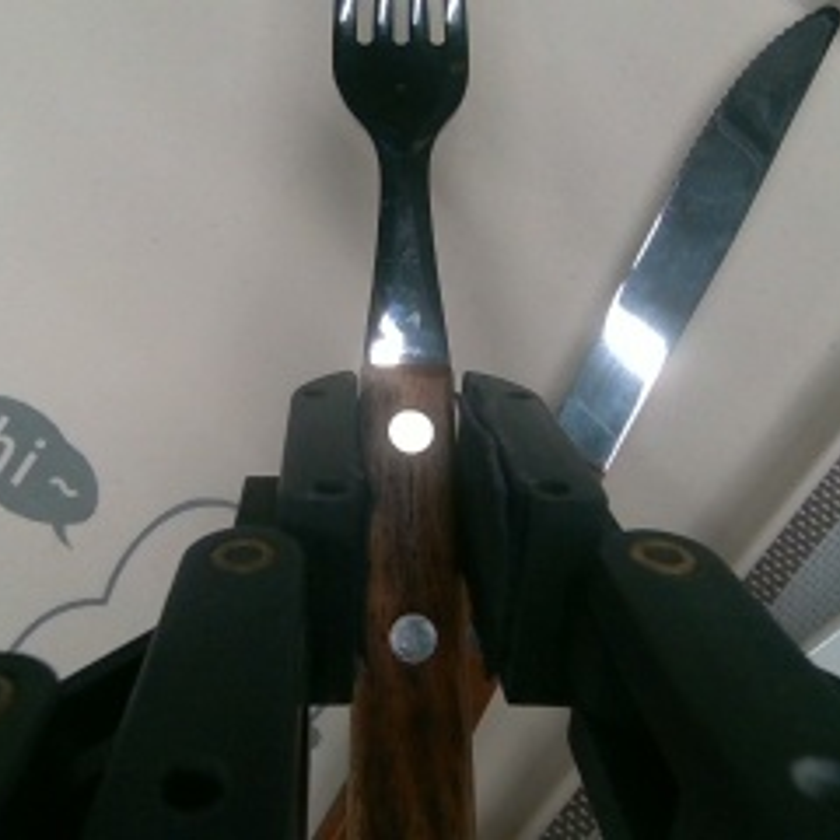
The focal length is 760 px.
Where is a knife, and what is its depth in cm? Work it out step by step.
Position in the image: (719, 183)
Endpoints: (663, 210), (728, 243)
Apparent size = √((728 − 663)² + (243 − 210)²) = 73 px
True size ≈ 1.4 cm
Depth = focal length × true size ÷ apparent size = 760 × 1.4 ÷ 73 = 14.6 cm
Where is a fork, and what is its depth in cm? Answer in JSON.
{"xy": [397, 75], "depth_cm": 11.2}
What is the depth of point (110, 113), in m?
0.154
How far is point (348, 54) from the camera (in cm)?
11.3
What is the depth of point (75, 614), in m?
0.144
